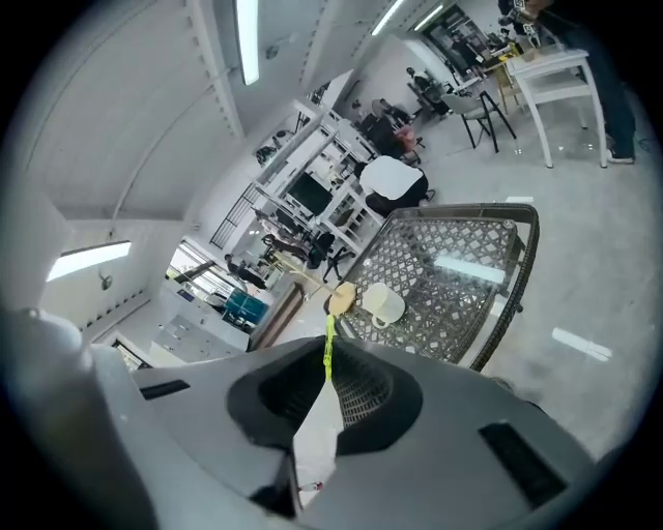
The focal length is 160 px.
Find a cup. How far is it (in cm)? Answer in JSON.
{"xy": [380, 300], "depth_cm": 36.0}
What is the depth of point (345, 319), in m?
0.567
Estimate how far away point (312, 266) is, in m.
2.035
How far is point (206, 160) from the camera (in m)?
1.908
